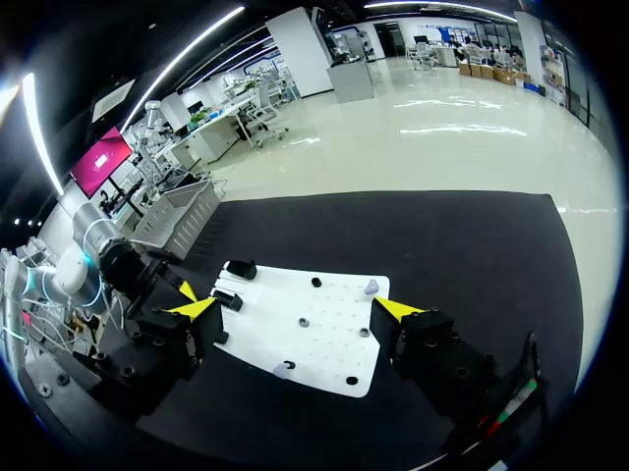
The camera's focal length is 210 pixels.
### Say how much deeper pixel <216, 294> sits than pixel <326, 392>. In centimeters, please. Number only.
12.3

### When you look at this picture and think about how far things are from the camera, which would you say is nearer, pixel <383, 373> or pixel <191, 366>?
pixel <191, 366>

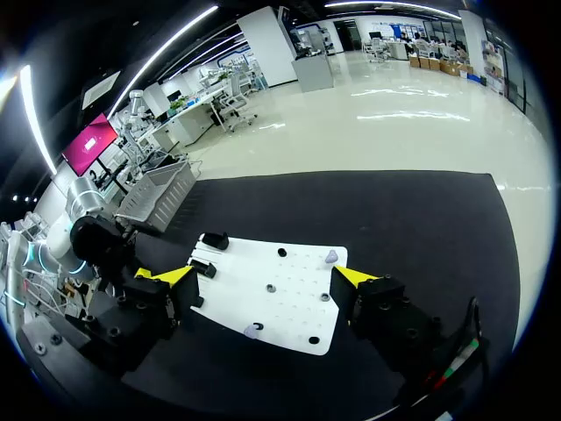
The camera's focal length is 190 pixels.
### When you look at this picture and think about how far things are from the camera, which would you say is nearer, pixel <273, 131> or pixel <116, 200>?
pixel <116, 200>

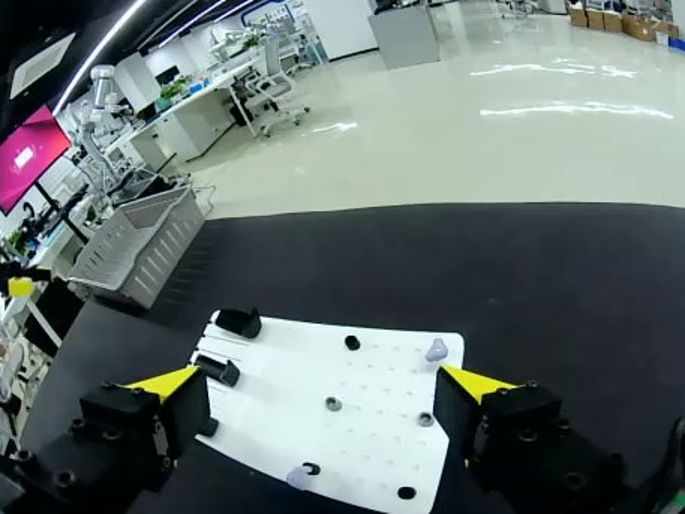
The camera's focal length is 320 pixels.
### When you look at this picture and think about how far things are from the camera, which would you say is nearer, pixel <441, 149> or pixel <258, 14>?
pixel <441, 149>

